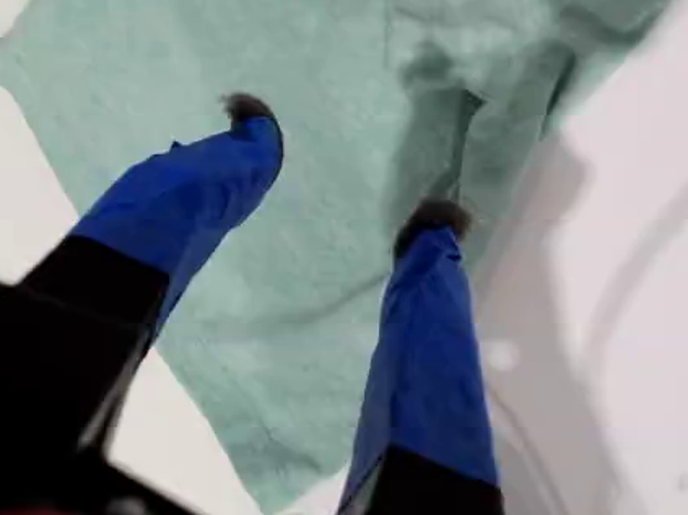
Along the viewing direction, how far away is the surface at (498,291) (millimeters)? That's 319 millimeters.
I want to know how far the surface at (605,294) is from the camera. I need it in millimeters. Depth: 301 millimeters.
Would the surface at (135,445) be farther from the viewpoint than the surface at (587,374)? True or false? true
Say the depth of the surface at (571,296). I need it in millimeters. Around 307 millimeters.
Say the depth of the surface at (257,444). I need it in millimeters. It's roughly 378 millimeters from the lens.
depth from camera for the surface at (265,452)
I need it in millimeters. Roughly 378 millimeters from the viewpoint.
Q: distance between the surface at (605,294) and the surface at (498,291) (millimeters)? Somewhere around 42 millimeters.
